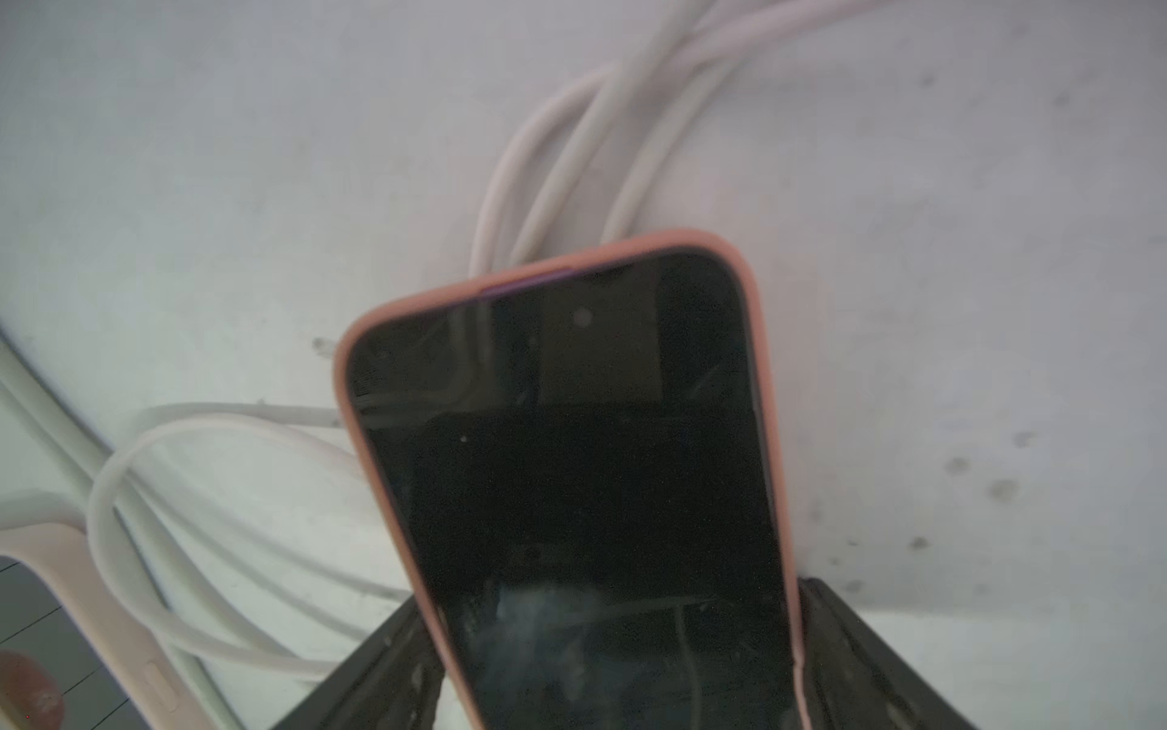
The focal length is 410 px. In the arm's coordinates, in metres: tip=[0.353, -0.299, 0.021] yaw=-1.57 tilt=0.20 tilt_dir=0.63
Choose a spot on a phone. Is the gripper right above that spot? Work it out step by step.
Phone: pixel (658, 591)
Where the gripper would land: (599, 596)
Error right in the image ≈ 0.012 m
Error up in the image ≈ 0.016 m
Image right, in the arm's axes = (cos(yaw), sin(yaw)) = (cos(-1.57), sin(-1.57)) = (0.001, -1.000)
Image up, in the arm's axes = (-sin(yaw), cos(yaw)) = (1.000, 0.001)
Move = error right × image right + error up × image up = 0.012 × (0.001, -1.000) + 0.016 × (1.000, 0.001) = (0.016, -0.012) m
Target = tip + move = (0.353, -0.299) + (0.016, -0.012) = (0.369, -0.311) m
Length of the move = √(0.016² + (-0.012)²) = 0.02000 m
Lined up (within 0.02 m)? 0.02000 ≥ 0.02, so no
